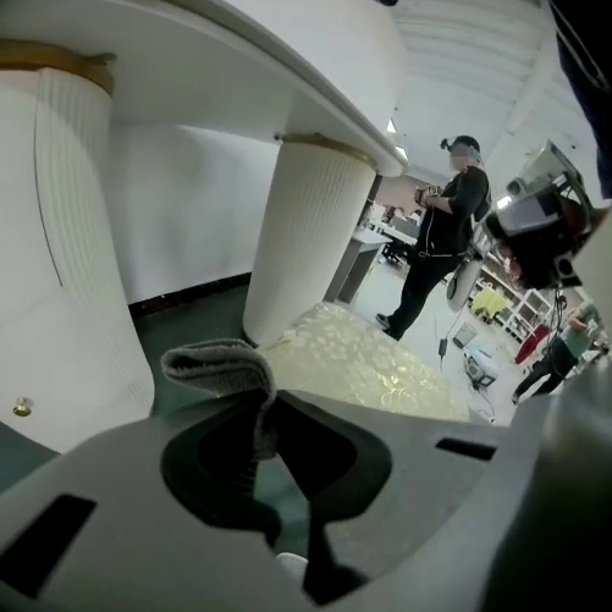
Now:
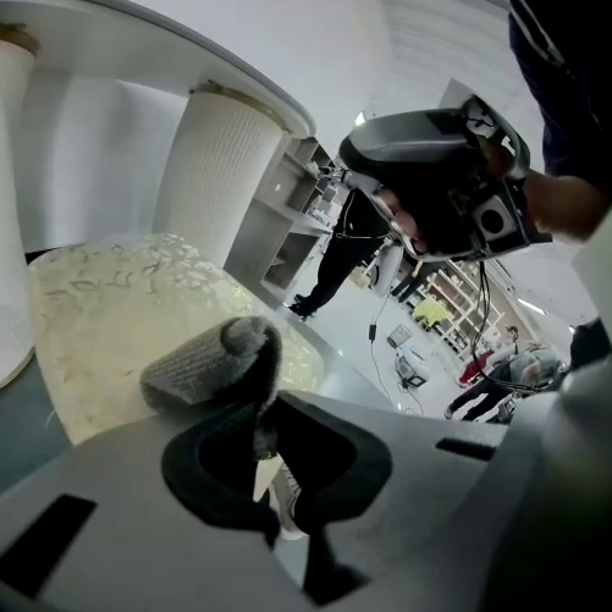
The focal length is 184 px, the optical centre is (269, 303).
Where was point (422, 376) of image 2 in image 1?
[491, 375]
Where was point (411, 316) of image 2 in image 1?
[471, 311]
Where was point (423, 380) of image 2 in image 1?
[492, 379]
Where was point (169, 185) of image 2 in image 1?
[278, 238]
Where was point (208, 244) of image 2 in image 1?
[310, 289]
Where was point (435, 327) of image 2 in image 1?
[496, 318]
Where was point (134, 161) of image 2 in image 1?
[214, 208]
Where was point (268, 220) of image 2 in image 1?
hidden
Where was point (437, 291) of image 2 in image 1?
[492, 278]
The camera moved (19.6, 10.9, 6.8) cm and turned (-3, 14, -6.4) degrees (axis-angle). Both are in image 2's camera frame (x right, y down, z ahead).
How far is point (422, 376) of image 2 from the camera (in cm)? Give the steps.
Match in image 1: (491, 375)
Lens distortion: too large to triangulate
Depth: about 154.1 cm
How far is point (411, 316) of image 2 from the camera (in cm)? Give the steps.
Match in image 1: (471, 311)
Lens distortion: too large to triangulate
Depth: about 368.0 cm
